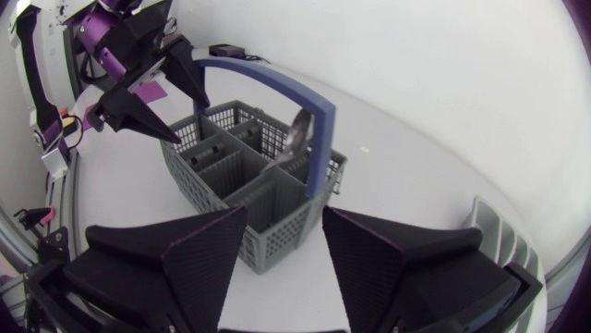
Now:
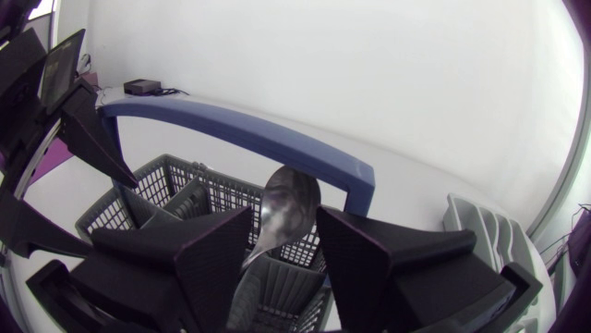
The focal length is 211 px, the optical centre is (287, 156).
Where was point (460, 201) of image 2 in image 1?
[484, 206]
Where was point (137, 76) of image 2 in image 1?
[222, 41]
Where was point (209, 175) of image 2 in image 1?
[264, 117]
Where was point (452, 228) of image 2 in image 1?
[463, 227]
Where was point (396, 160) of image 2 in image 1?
[443, 155]
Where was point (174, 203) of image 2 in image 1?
[234, 130]
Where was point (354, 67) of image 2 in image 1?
[417, 59]
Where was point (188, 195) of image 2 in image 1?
[246, 129]
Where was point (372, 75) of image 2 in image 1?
[433, 69]
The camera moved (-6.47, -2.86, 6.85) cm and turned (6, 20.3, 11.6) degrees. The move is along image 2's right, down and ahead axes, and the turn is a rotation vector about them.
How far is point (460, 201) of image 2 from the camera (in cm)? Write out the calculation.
Same point in image 1: (484, 206)
Lens distortion: too large to triangulate
Depth ≈ 33.0 cm
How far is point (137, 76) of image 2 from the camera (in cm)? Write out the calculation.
Same point in image 1: (222, 41)
Lens distortion: too large to triangulate
Depth ≈ 99.3 cm
